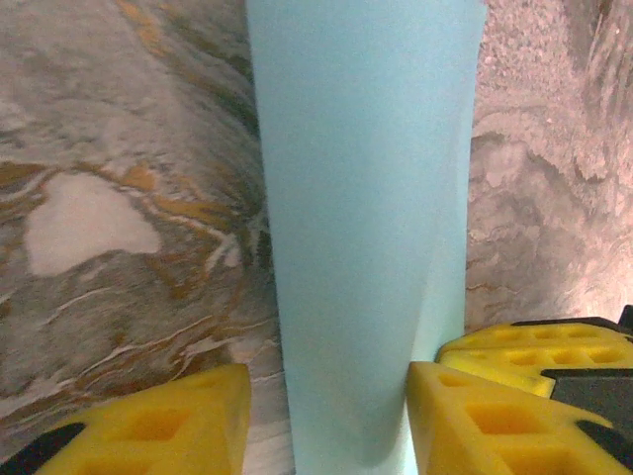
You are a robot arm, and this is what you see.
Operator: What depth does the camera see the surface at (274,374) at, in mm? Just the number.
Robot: 105
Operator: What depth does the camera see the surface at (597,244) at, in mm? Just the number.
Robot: 214
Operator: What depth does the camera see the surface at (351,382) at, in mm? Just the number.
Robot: 97
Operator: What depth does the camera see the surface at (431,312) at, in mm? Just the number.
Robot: 132
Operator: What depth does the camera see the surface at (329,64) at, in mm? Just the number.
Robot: 76
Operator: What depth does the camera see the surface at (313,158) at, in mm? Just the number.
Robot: 82
